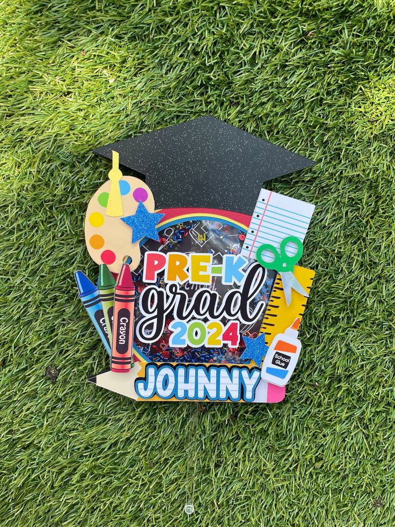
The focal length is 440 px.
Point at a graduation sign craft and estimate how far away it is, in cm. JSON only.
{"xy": [195, 287], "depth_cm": 30.2}
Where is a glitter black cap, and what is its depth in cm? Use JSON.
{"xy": [204, 164], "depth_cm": 29.9}
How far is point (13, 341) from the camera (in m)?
0.309
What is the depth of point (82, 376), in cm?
30.9
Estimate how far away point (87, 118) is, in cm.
30.9
